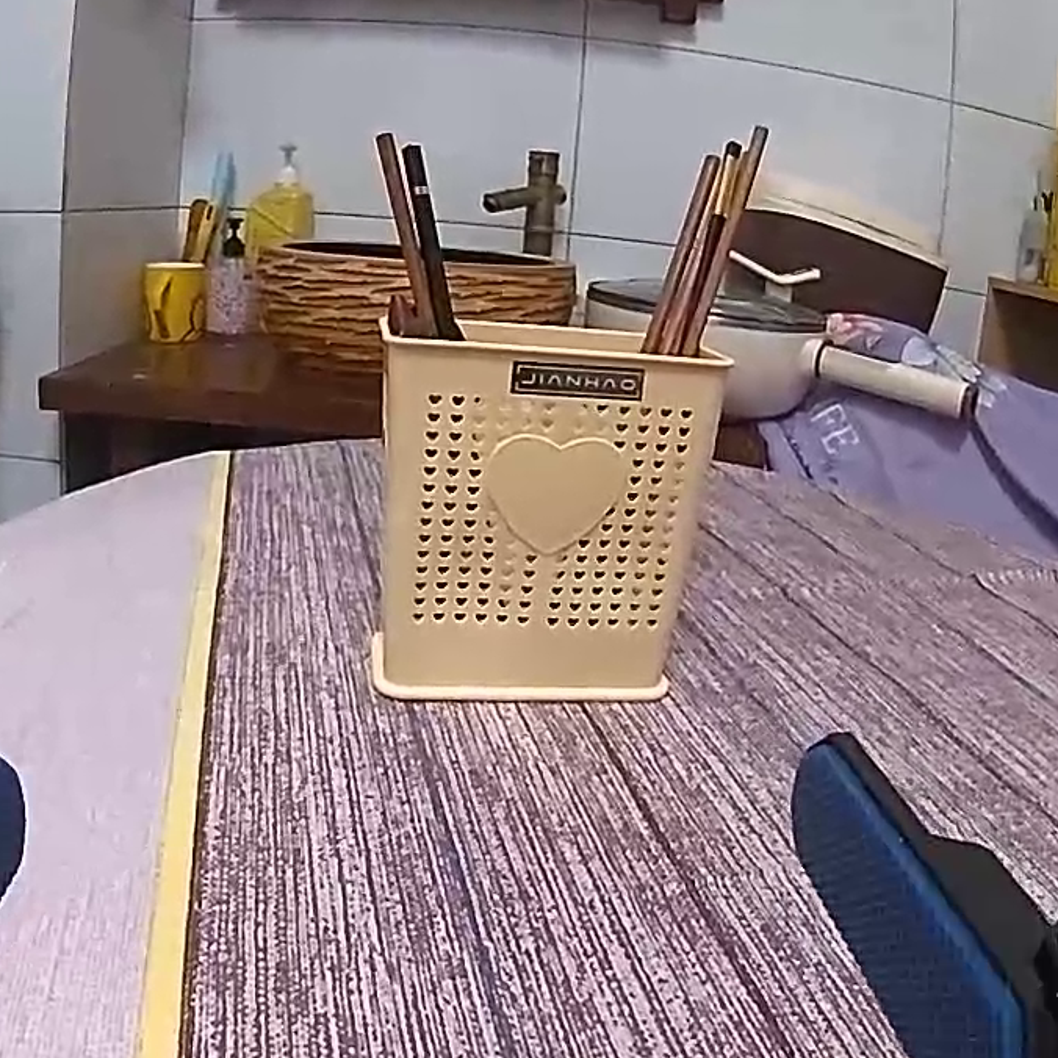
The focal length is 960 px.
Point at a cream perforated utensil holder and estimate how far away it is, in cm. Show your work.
Location: (546, 460)
Edges: (385, 507), (698, 520)
Size in pixels = sqrt((698 - 385)^2 + (520 - 507)^2) = 313 px
Real size: about 13.2 cm
Depth = focal length * real size / size in pixels = 960 * 13.2 / 313 = 40.5 cm
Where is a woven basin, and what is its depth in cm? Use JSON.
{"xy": [320, 298], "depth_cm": 102.5}
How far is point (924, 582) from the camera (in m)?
0.561
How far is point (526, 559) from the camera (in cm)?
39.6
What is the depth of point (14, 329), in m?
1.076
